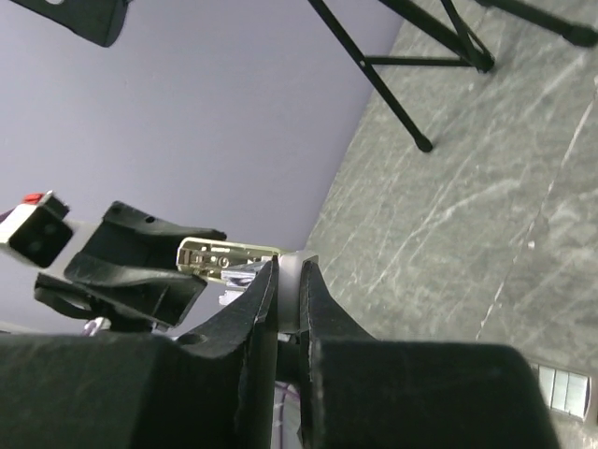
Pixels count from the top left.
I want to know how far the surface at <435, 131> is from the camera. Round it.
I'd say 53 centimetres.
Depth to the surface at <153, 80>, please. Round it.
The surface at <153, 80> sits about 71 centimetres away.
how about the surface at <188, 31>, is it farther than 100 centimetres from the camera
no
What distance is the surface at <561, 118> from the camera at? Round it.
That's 35 centimetres.
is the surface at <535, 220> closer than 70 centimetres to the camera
yes
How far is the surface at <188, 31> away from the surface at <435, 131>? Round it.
The distance is about 51 centimetres.
